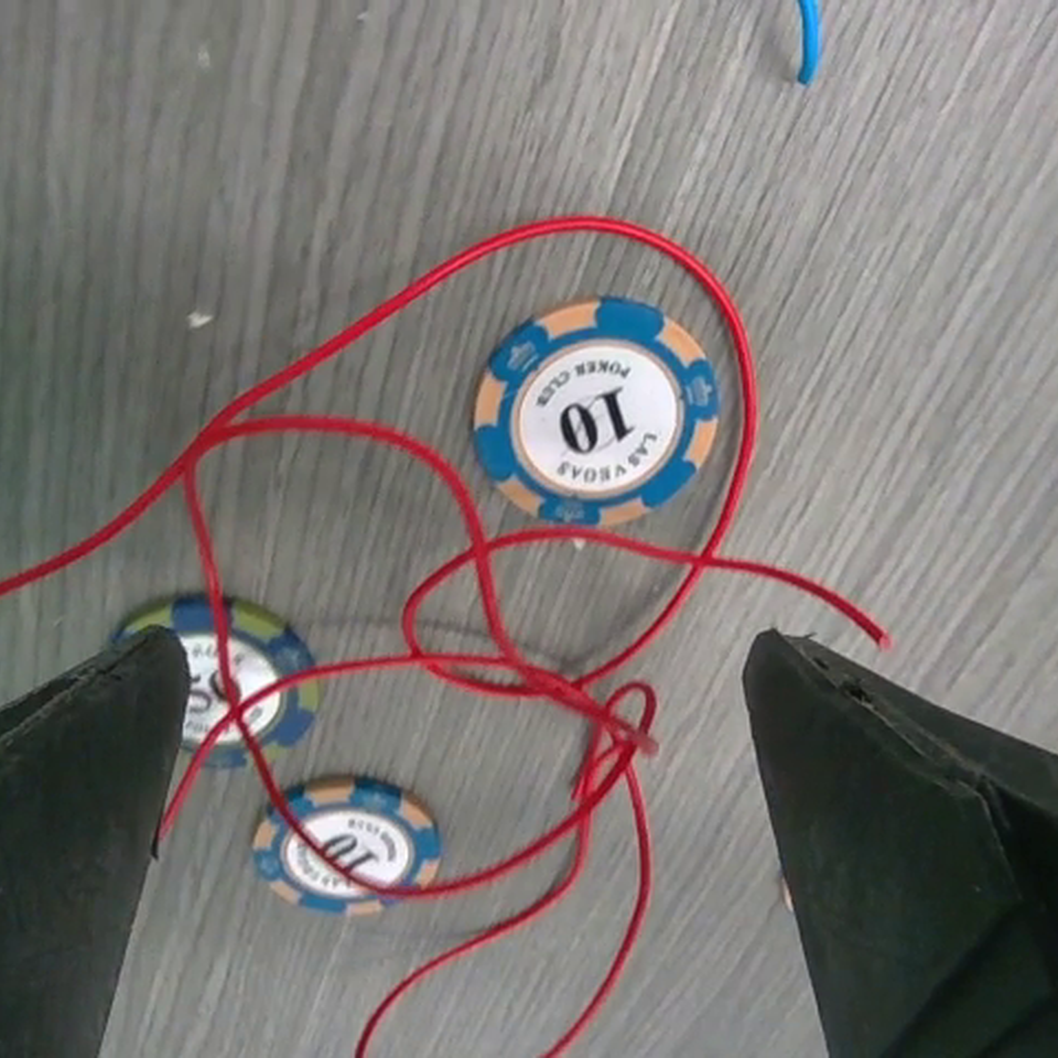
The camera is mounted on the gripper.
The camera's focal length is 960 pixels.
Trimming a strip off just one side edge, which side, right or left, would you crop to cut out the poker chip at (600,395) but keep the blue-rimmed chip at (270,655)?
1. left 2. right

2

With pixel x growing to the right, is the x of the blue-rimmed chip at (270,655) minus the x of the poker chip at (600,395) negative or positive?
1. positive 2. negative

2

